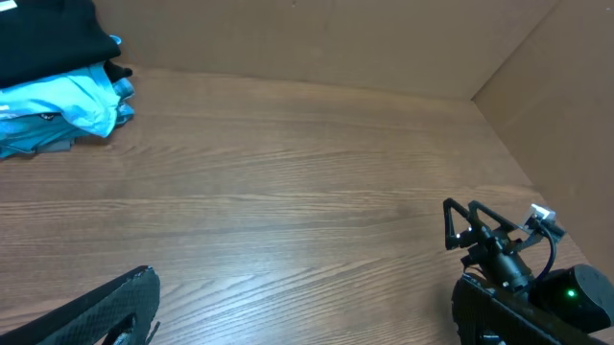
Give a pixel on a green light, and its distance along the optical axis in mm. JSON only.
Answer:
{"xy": [571, 293], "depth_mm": 376}

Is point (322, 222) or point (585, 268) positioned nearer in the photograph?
point (585, 268)

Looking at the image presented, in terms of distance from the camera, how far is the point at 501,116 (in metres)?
1.060

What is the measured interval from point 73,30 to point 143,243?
38.0cm

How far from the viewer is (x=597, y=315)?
1.184ft

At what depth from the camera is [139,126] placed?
2.109 feet

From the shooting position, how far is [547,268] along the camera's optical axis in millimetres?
461

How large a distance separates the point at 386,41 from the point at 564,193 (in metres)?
0.676

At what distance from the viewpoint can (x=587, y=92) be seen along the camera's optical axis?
2.737ft

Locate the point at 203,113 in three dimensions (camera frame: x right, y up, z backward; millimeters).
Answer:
(-241, 139, -719)

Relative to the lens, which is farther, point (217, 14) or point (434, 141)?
point (434, 141)

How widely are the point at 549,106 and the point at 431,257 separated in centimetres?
63.9

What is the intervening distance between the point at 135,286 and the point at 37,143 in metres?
0.612

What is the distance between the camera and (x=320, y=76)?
901 mm

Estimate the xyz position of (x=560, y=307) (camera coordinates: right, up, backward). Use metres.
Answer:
(0.316, -0.167, -0.386)

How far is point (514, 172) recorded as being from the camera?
97.3 cm

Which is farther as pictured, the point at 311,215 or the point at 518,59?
the point at 518,59

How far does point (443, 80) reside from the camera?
40.85 inches
